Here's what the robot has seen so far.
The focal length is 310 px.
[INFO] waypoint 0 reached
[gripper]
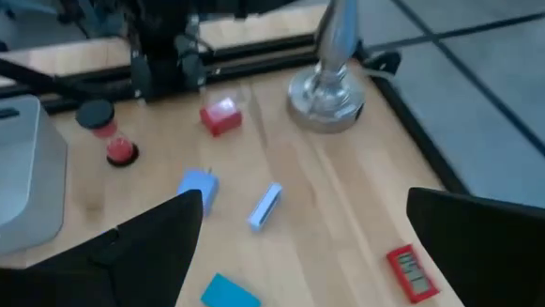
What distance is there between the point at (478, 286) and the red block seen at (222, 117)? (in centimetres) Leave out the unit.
43.8
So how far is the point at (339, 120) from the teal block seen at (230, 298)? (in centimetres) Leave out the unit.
29.7
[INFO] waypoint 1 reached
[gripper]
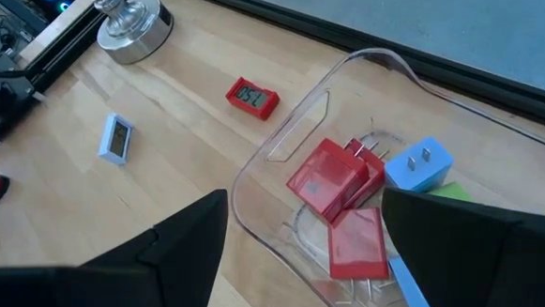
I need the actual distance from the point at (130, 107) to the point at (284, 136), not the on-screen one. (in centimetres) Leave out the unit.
25.9
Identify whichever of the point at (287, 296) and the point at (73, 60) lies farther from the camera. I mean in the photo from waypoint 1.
point at (73, 60)
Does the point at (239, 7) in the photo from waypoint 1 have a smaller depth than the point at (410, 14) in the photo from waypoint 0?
yep
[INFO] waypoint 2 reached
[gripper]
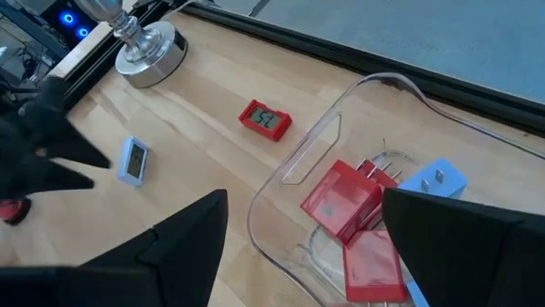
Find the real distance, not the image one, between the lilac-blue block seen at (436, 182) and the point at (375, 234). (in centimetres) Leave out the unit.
6.4
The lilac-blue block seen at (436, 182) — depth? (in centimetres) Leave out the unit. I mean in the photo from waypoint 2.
23.0
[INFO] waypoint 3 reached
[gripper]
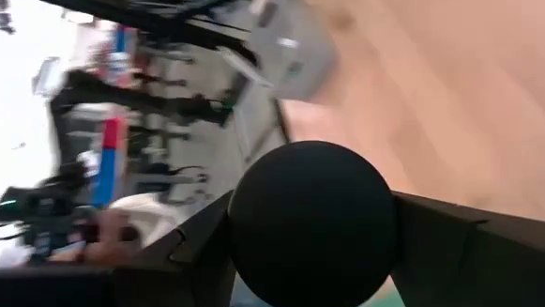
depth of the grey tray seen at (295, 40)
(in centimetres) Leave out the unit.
45.9
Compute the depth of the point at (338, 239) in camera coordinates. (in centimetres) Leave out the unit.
8.1
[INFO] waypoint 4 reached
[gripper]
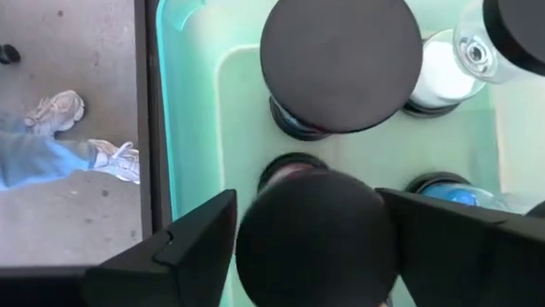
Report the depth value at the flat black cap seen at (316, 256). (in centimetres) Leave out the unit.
8.1
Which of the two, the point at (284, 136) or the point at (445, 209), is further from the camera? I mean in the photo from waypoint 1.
point at (284, 136)
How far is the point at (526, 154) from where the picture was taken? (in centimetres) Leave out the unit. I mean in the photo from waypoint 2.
26.7
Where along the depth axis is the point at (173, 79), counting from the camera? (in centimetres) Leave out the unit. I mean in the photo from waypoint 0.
52.6
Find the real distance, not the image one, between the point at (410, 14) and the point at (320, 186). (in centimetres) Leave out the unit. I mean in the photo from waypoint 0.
221.4
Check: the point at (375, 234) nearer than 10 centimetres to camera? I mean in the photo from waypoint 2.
nope
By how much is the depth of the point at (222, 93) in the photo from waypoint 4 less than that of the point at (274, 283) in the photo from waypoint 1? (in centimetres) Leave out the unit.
9.7
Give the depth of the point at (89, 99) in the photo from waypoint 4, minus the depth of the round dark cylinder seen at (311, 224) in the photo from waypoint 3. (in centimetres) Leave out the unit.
91.6
